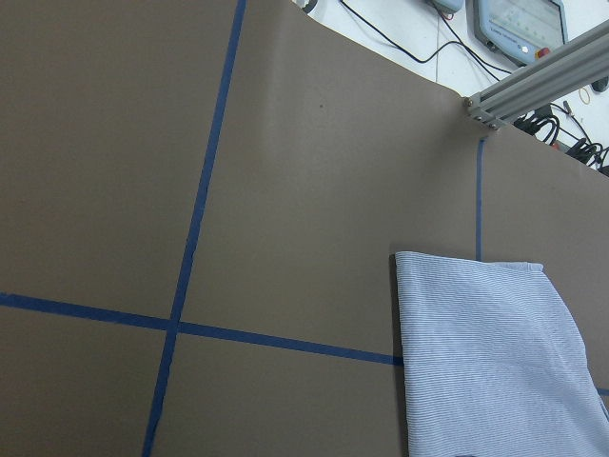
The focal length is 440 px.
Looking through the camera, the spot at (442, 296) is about 55.3 cm away.
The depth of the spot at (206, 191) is 44.7 cm.
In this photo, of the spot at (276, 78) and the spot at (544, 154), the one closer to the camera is the spot at (276, 78).
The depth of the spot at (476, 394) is 55.0 cm.
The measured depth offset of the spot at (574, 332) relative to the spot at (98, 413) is 32.5 cm.
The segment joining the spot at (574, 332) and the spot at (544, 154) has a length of 29.8 cm.
